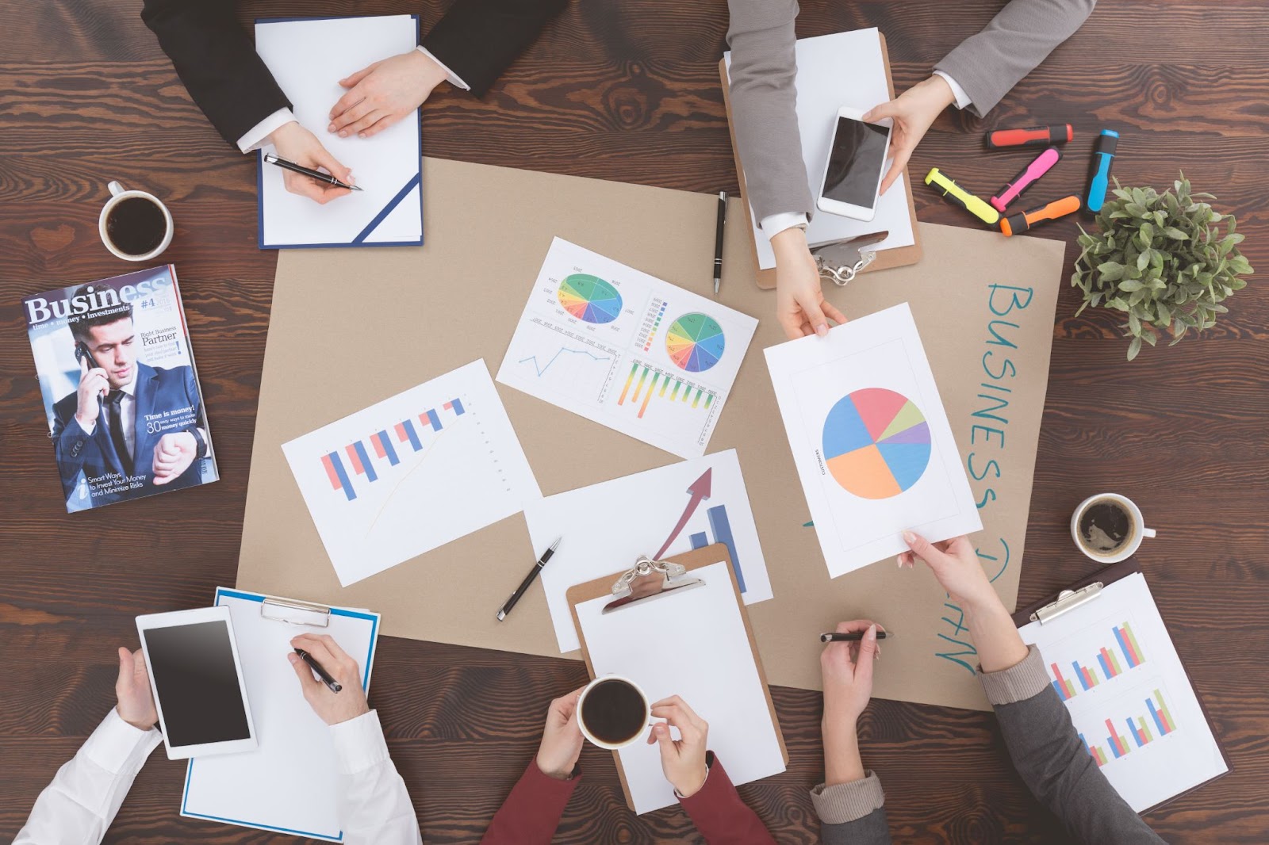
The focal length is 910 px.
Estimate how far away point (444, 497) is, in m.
1.23
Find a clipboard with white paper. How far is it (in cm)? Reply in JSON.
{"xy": [684, 663], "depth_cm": 121.6}
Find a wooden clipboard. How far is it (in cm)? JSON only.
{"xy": [688, 563], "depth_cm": 122.2}
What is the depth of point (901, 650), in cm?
123.4
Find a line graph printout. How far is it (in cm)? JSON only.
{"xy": [412, 472], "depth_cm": 123.0}
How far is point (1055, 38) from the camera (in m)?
1.21
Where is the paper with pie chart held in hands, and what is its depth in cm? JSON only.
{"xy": [871, 438], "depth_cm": 116.4}
